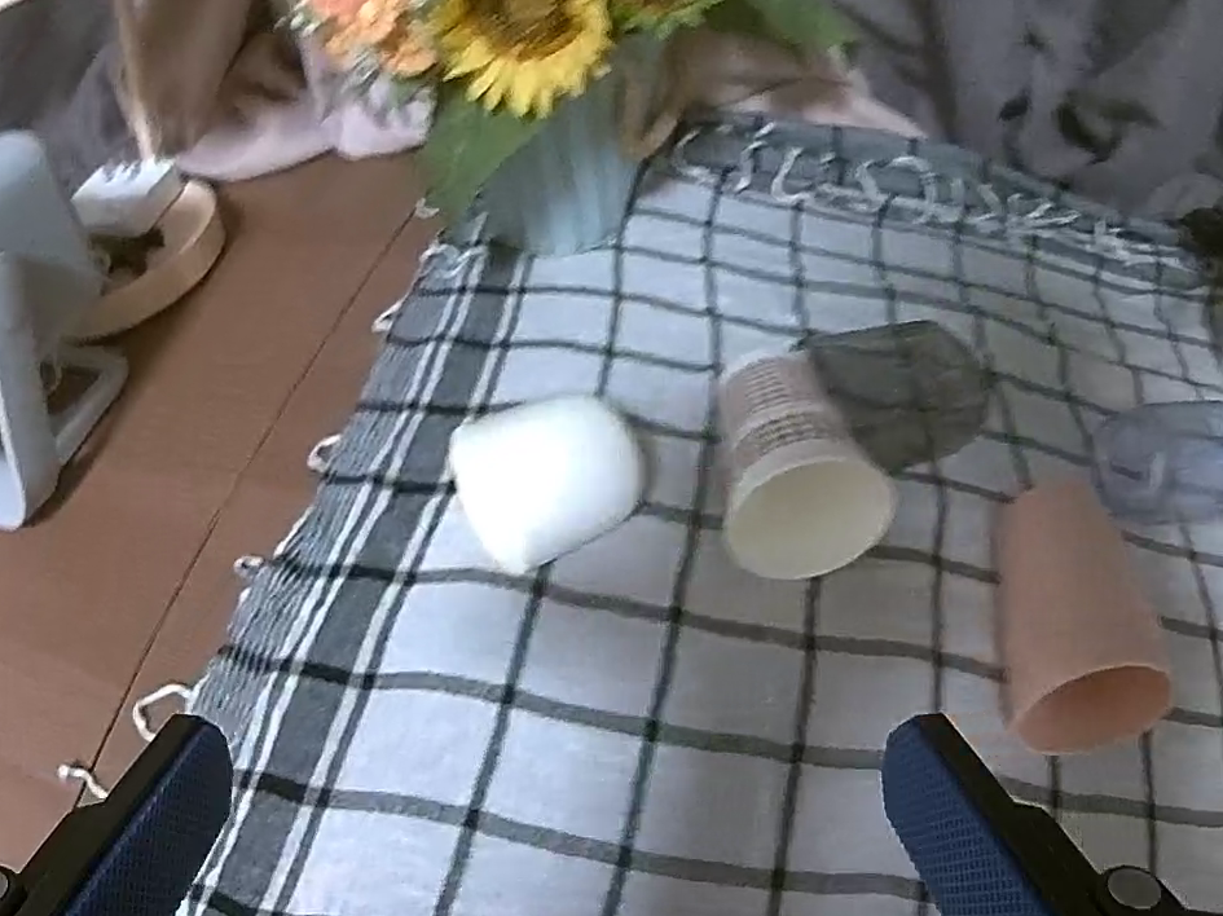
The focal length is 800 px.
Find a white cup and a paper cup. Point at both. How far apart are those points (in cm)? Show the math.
White cup: pixel (546, 481), depth ≈ 32.8 cm
Paper cup: pixel (800, 468), depth ≈ 31.2 cm
Offset across the image ≈ 10.3 cm
Depth offset = 32.8 - 31.2 = 1.6 cm
Total distance = √(offset across the image² + depth offset²) = √(10.3² + 1.6²) = 10.4 cm
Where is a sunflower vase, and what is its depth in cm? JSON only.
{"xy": [553, 174], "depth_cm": 46.3}
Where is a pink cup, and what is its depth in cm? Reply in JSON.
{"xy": [1078, 620], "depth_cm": 26.4}
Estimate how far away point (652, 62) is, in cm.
40.9
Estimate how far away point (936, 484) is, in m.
0.387
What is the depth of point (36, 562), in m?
0.377
